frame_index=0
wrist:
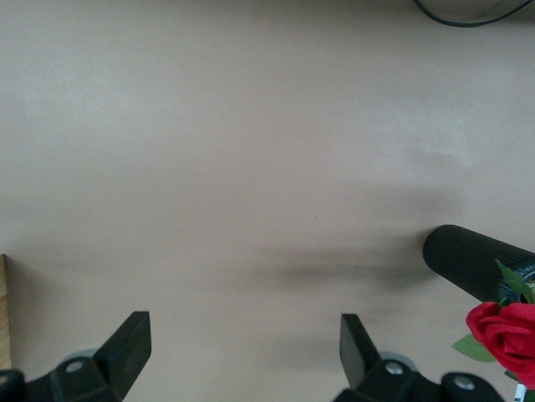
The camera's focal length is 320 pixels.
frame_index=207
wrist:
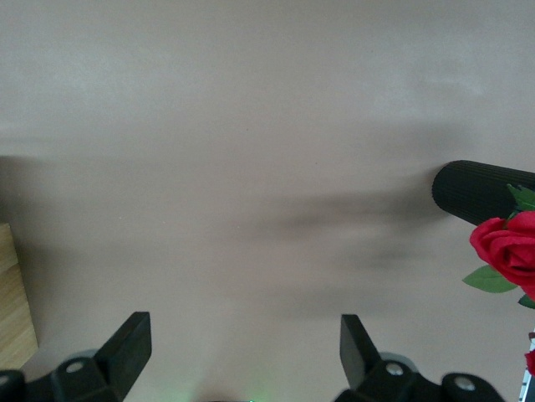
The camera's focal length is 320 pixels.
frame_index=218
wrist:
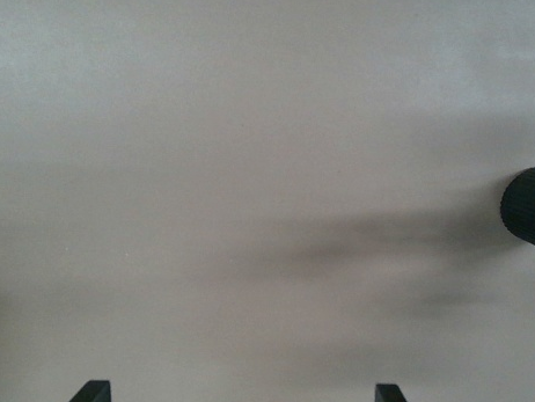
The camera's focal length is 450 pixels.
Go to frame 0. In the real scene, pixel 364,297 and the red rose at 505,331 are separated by 15.0 inches, point to point.
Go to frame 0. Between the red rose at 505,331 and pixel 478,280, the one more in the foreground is the red rose at 505,331.
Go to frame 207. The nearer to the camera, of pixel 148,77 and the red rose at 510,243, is the red rose at 510,243.
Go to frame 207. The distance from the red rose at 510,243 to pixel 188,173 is 18.2 inches.
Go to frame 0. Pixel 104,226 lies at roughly 22.3 inches from the camera.
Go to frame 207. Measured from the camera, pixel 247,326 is 25.1 inches away.
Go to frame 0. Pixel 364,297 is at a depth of 24.5 inches.
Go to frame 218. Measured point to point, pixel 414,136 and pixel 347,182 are 3.9 inches apart.
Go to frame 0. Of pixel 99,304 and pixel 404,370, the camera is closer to pixel 404,370.
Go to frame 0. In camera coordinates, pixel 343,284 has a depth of 24.2 inches.
